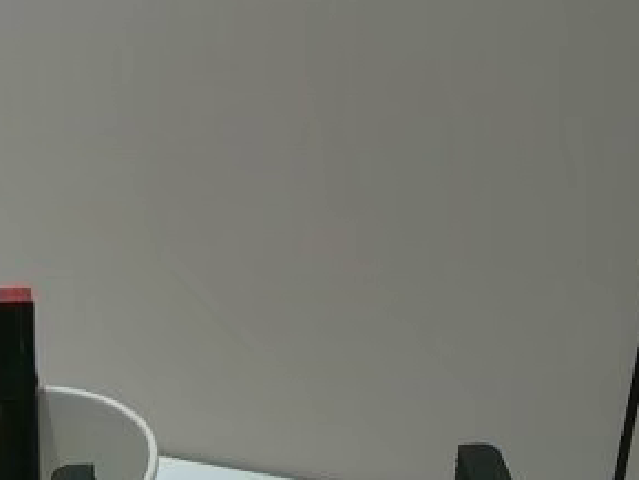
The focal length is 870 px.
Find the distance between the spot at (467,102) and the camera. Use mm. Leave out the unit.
349
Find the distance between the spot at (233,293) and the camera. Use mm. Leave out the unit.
411
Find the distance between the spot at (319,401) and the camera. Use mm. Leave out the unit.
424
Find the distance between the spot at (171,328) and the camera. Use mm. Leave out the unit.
428
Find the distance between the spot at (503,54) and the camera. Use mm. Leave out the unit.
338
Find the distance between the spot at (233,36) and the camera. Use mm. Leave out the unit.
360
